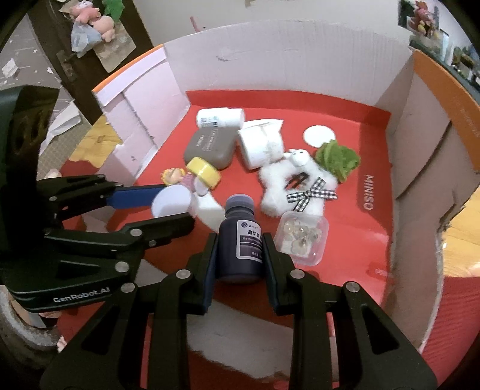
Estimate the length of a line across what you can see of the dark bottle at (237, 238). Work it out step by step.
True size: about 2.6 cm
Edge pixels: (218, 238), (261, 238)
Size in pixels = 261 - 218 = 43 px
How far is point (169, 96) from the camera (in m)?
0.209
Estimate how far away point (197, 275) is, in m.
0.078
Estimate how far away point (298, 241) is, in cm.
10.9
